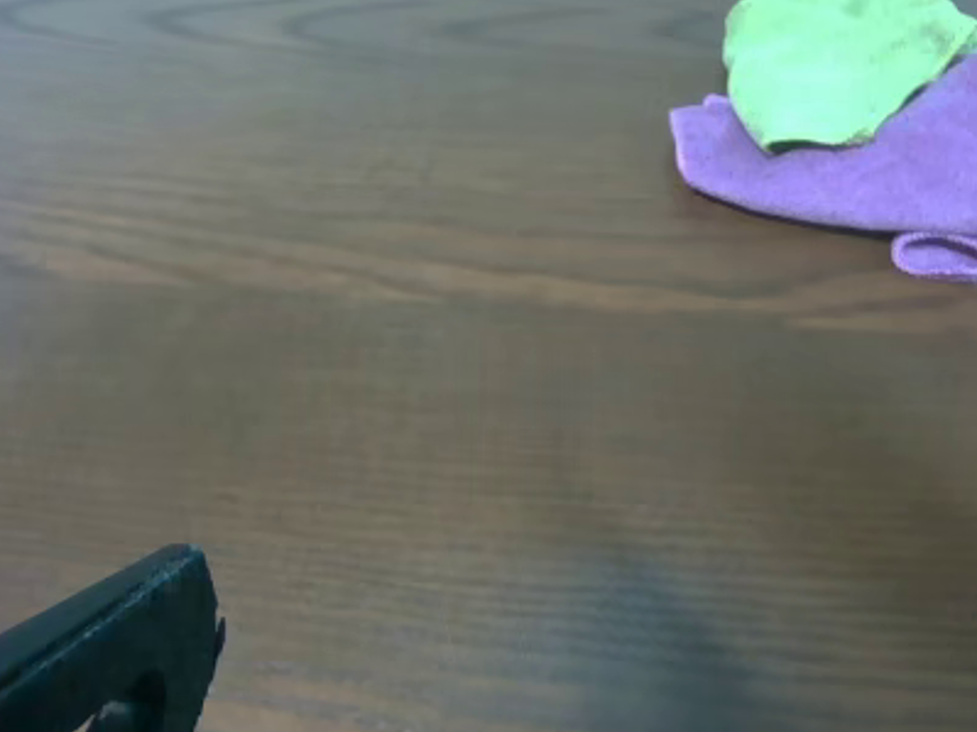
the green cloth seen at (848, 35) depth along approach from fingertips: 0.37 m
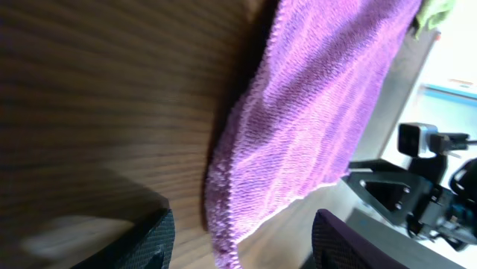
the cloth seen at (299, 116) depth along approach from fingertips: 0.05 m
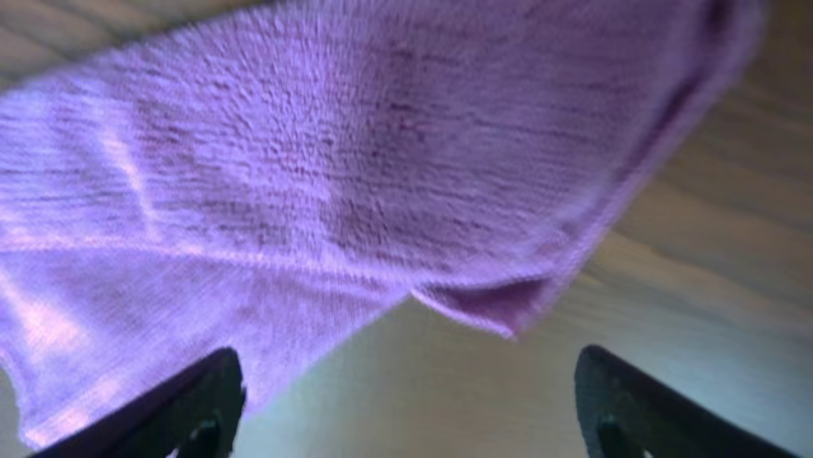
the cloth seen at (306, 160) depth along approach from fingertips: 0.06 m
